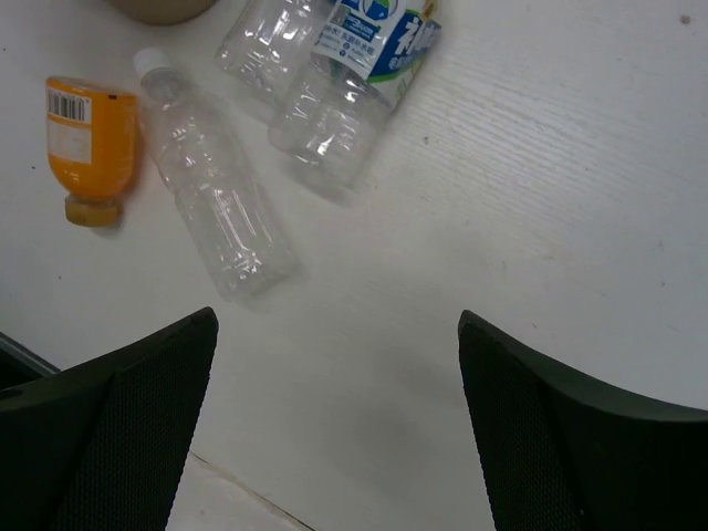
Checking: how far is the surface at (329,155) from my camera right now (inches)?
Around 13.9 in.
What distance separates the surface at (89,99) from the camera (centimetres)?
Around 32.5 cm.
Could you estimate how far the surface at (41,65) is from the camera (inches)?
Around 16.2 in.
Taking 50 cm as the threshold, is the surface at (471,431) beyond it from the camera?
No.
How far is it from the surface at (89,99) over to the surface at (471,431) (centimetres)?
Around 39.2 cm.
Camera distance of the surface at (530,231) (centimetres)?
Around 32.1 cm.
